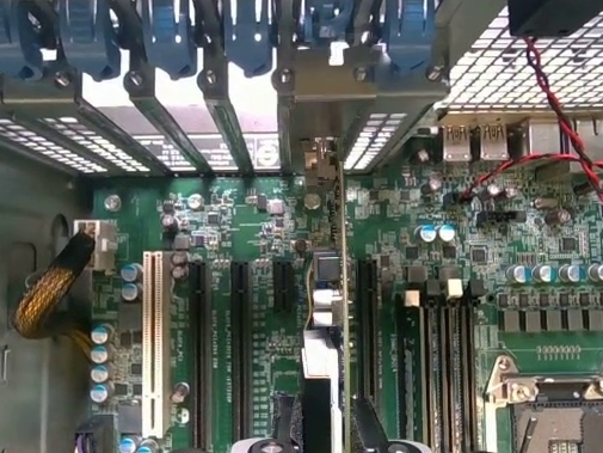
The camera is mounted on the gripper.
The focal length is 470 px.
What is the depth value of point (116, 362)?
Answer: I'd estimate 22.4 centimetres.
Work out how far the CPU socket at (558, 420) is from the camera's viewpoint.
Answer: Estimated at 22.9 centimetres.
At what distance from the camera does the green motherboard at (239, 230) appear?
Answer: About 23.4 centimetres from the camera.
Let me know the depth of point (404, 236).
Answer: Point (404, 236) sits about 23.7 centimetres away.
